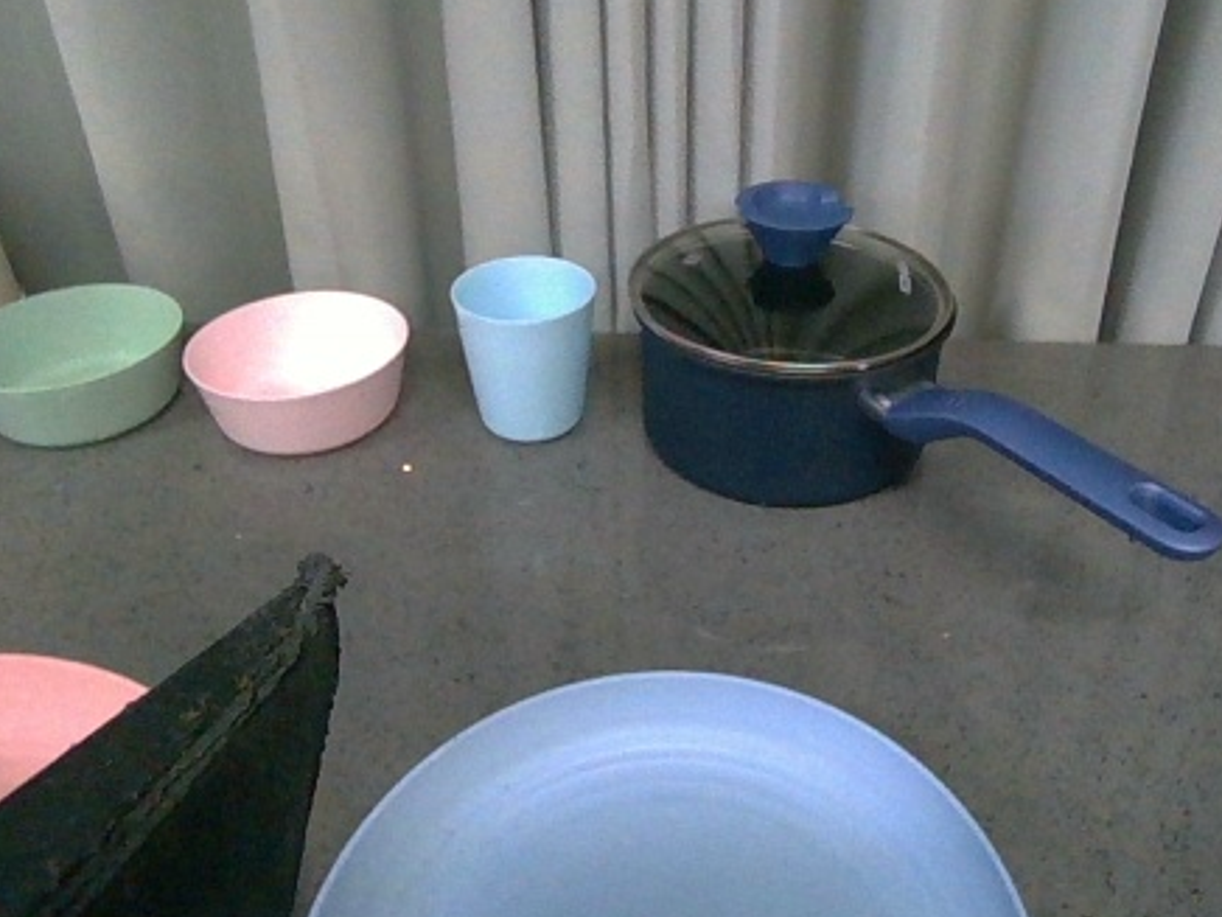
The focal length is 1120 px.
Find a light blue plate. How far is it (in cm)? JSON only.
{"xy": [668, 870], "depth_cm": 38.6}
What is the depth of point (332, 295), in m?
0.67
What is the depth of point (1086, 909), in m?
0.38
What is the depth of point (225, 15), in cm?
65.3
